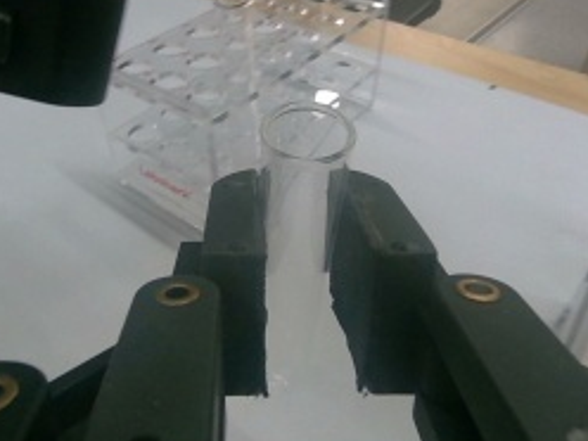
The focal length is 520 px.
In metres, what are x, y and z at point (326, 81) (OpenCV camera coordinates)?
(0.019, -0.084, 0.315)

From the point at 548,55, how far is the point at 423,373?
84.29 inches

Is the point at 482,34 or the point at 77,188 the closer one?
the point at 77,188

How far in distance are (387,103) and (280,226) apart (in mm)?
286

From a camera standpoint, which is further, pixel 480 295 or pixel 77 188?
pixel 77 188

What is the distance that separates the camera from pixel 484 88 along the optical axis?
0.372 meters

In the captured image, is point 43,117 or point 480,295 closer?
point 480,295

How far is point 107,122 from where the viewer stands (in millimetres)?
263

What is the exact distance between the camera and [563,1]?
2302 mm

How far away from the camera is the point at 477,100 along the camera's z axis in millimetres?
362

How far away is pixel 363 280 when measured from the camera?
8.1 cm

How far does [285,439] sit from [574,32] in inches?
91.91

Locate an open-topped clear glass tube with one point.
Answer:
(302, 190)

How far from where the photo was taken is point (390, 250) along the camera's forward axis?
3.01 inches

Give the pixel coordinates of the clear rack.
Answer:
[233, 67]

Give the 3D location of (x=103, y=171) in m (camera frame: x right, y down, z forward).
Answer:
(-0.113, -0.029, 0.299)

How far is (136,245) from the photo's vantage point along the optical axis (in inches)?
10.12

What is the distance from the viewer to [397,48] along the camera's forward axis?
465 millimetres

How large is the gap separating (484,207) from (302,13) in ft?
0.485
